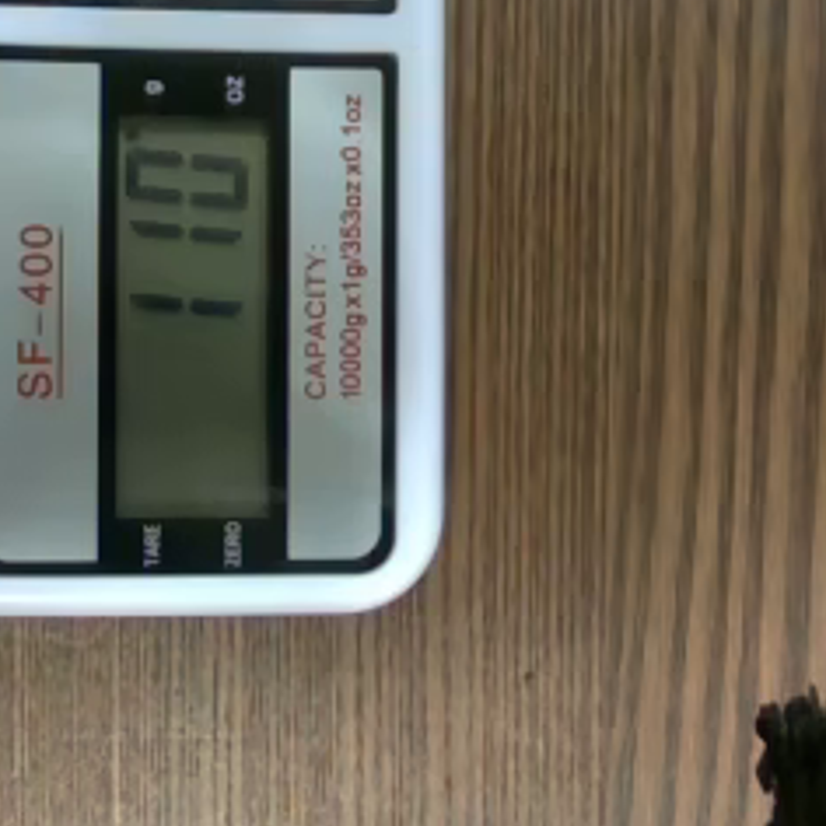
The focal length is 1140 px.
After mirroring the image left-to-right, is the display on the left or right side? right
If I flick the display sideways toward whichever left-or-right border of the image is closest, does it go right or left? left
